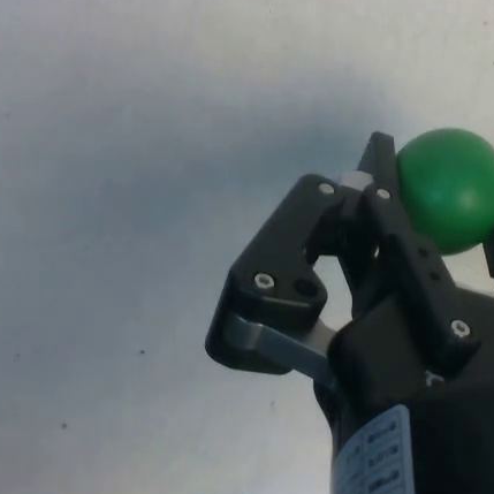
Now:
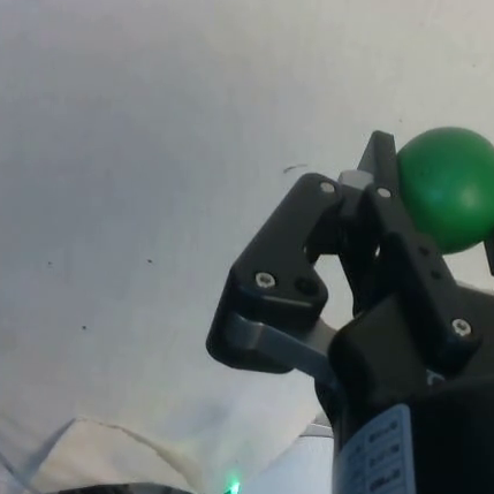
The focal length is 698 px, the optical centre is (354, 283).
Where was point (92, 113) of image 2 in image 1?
[64, 179]
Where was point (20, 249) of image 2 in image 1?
out of view
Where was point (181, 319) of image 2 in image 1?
[181, 416]
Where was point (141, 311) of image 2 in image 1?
[132, 407]
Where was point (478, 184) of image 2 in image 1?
moved
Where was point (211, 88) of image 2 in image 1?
[218, 146]
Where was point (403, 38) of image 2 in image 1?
[472, 82]
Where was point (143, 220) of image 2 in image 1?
[133, 305]
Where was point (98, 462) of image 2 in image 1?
out of view
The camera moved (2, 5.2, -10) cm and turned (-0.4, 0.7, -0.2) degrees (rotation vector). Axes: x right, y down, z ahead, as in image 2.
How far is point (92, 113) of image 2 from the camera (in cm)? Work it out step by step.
In image 1: (64, 179)
Lens distortion: small
Without the rotation = (64, 179) rotated by (0.4, -0.7, 0.2) degrees = (54, 172)
Shift in y = 172 − 113 = 59 px
Pixels from centre = 172 − 283 = -111 px
Depth = (focal length × move down − pixels from centre × move ahead) / shift = (698 × 5.2 − (-111) × (-10)) / 59 = (3629.6 − 1110) / 59 = 2519.6 / 59 = 42.7 cm
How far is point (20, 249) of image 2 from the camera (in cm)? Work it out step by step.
In image 1: out of view, so can't triangulate
Estimated depth ≈ 49.2 cm
